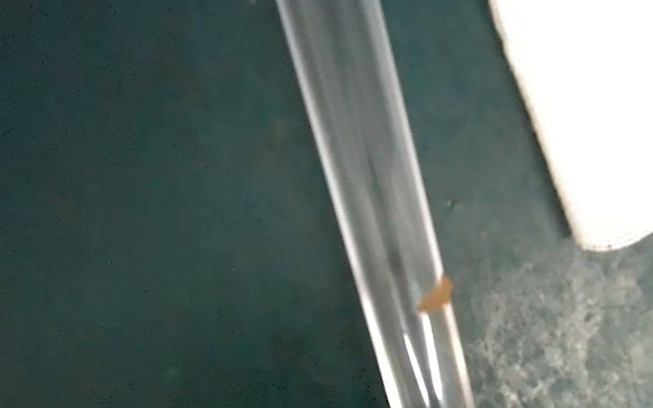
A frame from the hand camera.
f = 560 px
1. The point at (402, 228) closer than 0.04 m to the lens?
no
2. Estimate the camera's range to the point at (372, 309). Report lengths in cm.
9.9 cm
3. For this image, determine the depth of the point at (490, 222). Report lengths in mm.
100 mm
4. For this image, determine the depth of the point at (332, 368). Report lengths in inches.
3.9 in
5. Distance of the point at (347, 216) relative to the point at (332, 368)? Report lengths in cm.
2.5 cm
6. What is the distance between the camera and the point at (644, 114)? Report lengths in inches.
3.9 in
